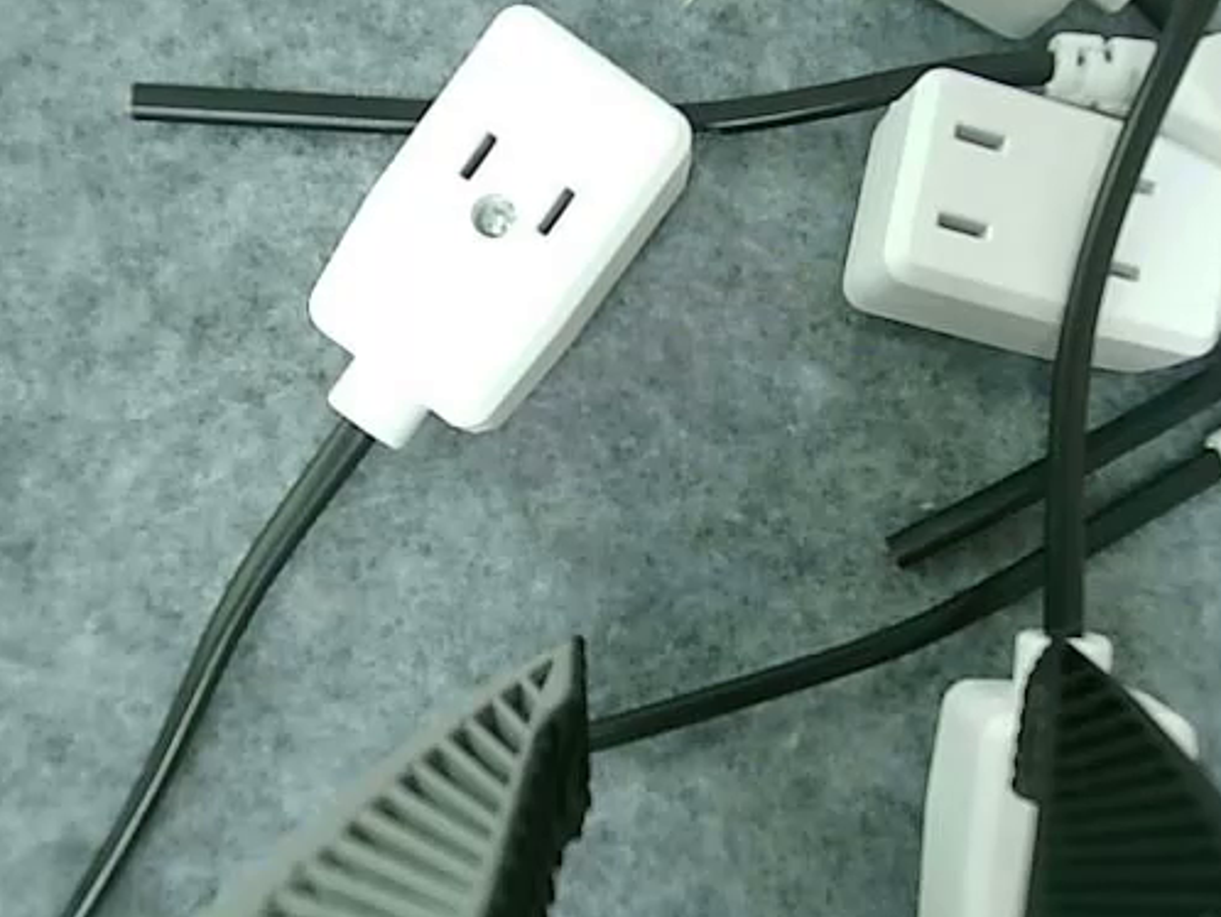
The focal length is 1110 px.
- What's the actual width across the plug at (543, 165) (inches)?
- About 1.0 in
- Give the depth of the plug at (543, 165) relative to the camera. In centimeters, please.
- About 11.9 cm
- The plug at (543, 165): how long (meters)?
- About 0.047 m
